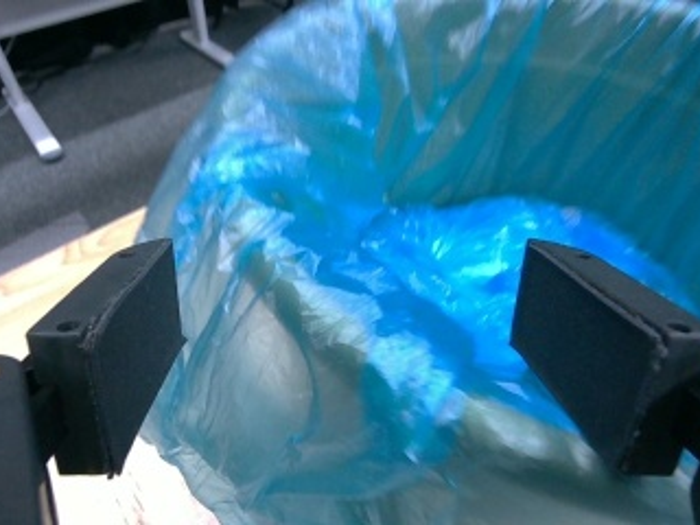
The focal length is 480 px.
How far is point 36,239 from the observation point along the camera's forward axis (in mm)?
1219

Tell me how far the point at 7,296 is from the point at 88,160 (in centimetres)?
131.9

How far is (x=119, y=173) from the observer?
1.413 metres

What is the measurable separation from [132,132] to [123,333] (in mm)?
1705

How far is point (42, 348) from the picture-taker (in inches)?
2.51

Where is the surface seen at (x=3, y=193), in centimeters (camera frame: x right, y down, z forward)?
(-103.3, -20.6, 132.5)

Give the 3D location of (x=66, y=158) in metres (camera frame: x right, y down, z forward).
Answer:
(-0.910, -0.334, 1.448)

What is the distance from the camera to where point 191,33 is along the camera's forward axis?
1990 mm

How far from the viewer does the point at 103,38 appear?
1.888 m

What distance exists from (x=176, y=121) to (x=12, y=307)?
1455 mm

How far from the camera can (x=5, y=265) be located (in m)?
1.155

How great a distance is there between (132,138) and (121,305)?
65.78 inches

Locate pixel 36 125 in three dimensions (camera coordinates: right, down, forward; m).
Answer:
(-1.044, -0.455, 1.489)

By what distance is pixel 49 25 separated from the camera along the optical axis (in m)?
1.557

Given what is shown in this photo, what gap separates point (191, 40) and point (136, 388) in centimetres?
220.9

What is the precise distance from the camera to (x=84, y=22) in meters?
1.801

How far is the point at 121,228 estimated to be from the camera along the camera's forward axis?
0.369m

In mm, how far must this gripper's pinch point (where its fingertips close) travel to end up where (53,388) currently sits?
66
